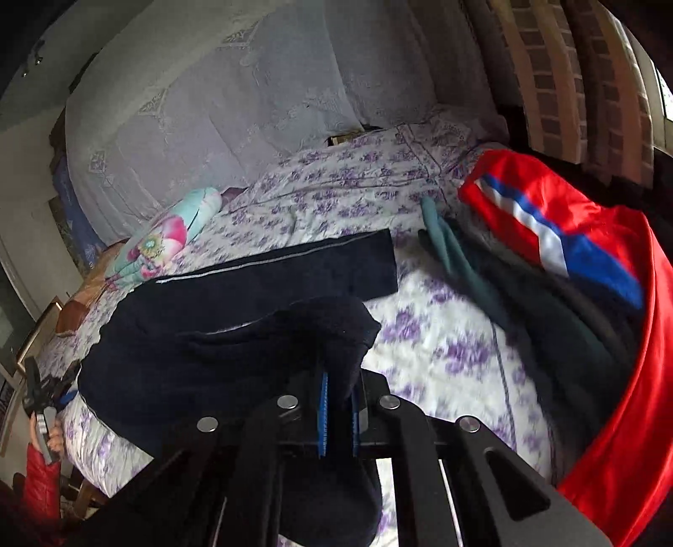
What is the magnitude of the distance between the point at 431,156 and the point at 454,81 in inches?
11.99

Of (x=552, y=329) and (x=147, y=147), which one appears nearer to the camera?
(x=552, y=329)

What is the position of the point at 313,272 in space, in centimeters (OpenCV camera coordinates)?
(-3.7, -2.2, 38.7)

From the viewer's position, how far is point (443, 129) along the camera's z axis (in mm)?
538

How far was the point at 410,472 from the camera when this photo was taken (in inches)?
1.96

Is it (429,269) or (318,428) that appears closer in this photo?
(318,428)

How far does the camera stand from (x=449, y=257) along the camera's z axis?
28.4cm

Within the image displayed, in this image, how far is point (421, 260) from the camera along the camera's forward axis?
0.335 meters

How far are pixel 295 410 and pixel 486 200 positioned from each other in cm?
33.2

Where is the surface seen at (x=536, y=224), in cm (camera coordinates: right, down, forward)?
(20.9, -6.6, 20.8)

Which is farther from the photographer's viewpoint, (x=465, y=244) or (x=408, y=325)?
(x=465, y=244)

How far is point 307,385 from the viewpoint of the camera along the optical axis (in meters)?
0.090

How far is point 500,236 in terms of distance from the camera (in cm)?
24.5

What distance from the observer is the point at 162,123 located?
67.7 cm

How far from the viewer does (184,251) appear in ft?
2.267

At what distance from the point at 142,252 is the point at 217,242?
23.7 cm

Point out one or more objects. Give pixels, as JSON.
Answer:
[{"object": "red jacket", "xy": [589, 261]}, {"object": "pants", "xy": [236, 320]}]

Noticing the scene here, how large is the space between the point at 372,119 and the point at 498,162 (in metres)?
0.481
